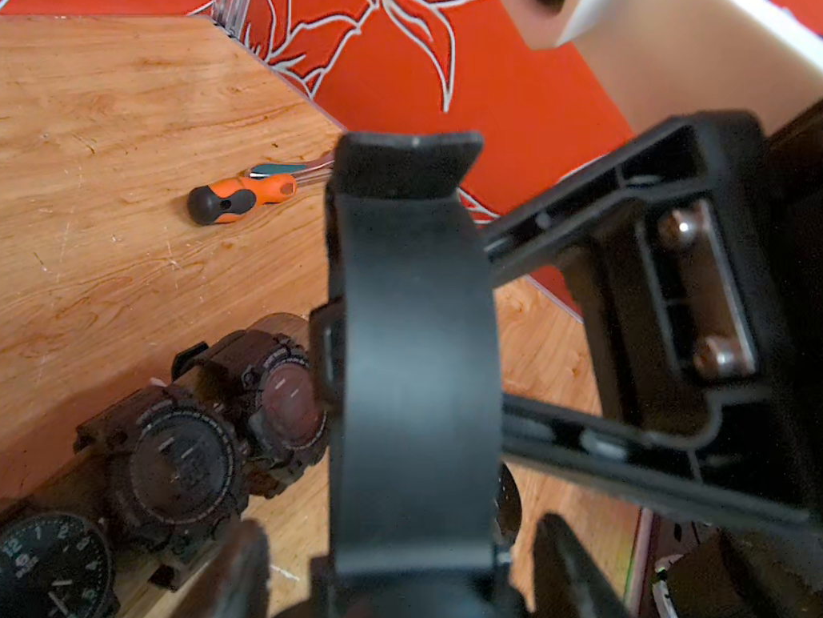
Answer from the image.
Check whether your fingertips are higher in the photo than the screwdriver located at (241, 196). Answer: no
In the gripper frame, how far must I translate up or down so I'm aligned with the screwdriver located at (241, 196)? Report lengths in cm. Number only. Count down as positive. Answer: 7.9
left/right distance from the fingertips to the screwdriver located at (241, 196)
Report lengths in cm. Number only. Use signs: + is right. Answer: -12.2
